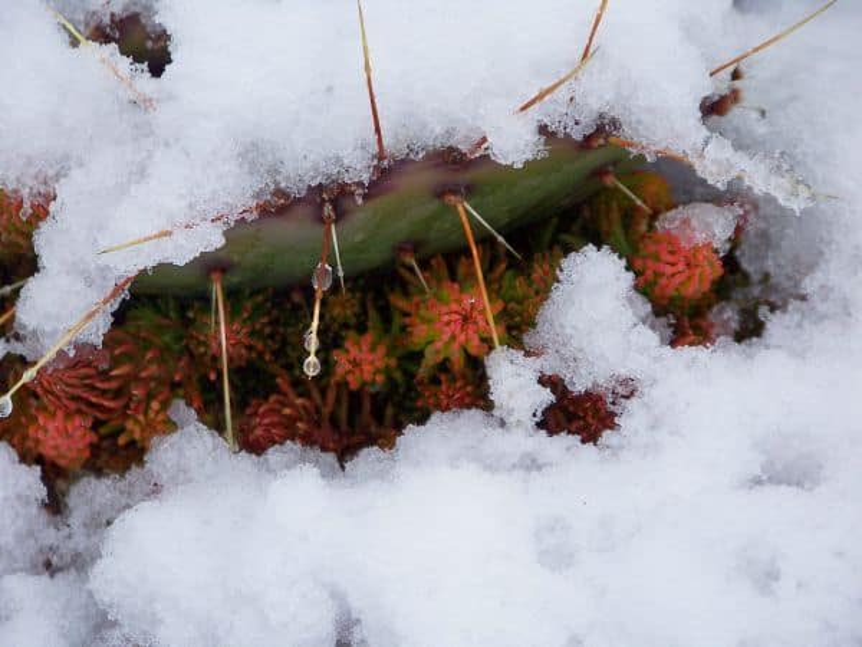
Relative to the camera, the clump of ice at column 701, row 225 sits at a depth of 25.1cm.
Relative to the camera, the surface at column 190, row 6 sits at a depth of 22.1cm.
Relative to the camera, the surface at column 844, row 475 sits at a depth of 24.8cm.
